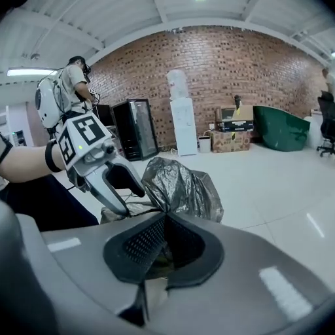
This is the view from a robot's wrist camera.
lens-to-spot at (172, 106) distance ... 4 feet
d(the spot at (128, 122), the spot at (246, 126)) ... 6 feet
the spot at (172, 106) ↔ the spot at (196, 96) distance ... 2 feet
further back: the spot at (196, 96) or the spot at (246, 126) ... the spot at (196, 96)
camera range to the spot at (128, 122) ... 5 feet
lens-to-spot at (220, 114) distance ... 4 feet
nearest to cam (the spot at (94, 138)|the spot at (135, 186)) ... the spot at (94, 138)
